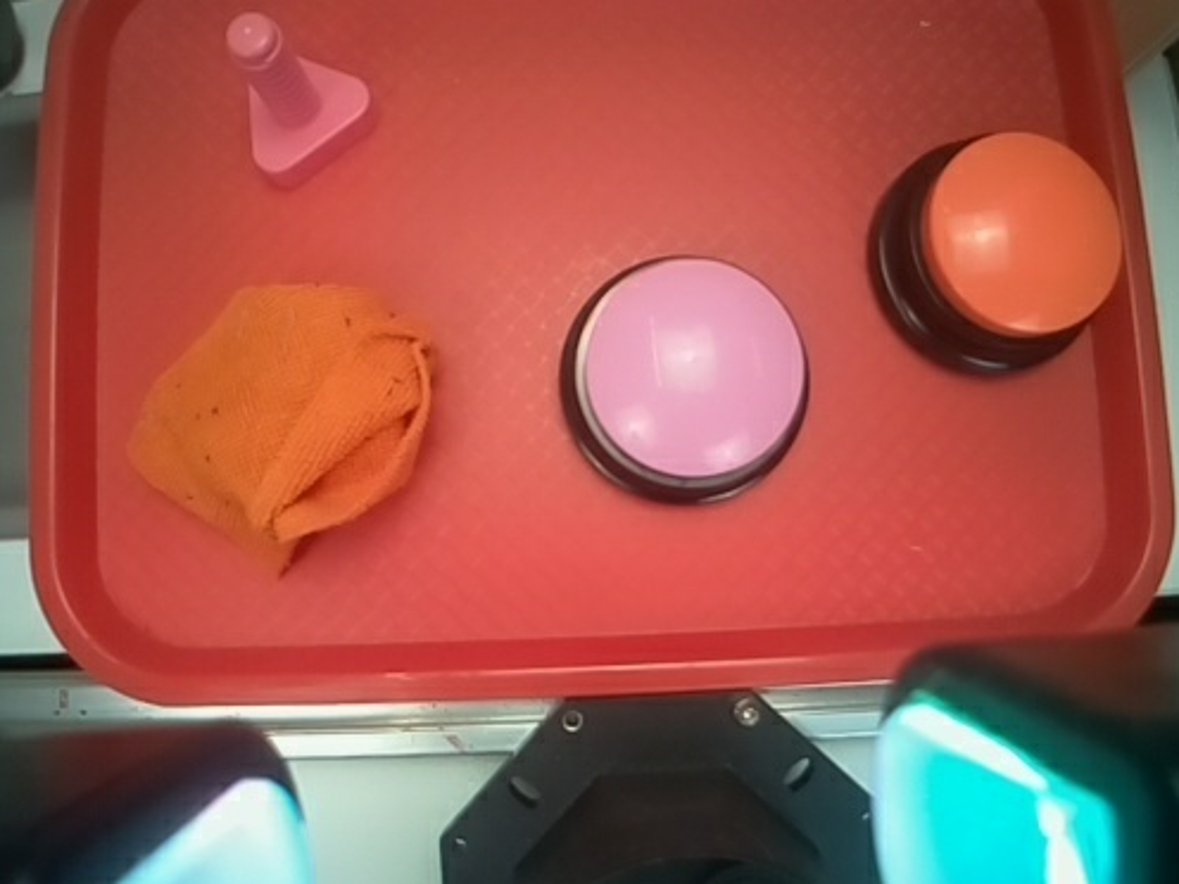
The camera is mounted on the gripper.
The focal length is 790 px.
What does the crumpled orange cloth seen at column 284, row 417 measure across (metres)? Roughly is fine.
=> The crumpled orange cloth seen at column 284, row 417: about 0.10 m.
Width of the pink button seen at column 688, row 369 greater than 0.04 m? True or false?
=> True
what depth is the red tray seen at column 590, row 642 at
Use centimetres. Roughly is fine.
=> It's about 28 cm away.
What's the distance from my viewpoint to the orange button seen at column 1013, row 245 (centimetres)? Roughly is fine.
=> Depth: 26 cm.
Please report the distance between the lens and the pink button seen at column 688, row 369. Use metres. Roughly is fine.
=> Roughly 0.26 m.
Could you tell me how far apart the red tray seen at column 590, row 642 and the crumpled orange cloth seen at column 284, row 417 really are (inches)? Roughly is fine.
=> Around 5 in.
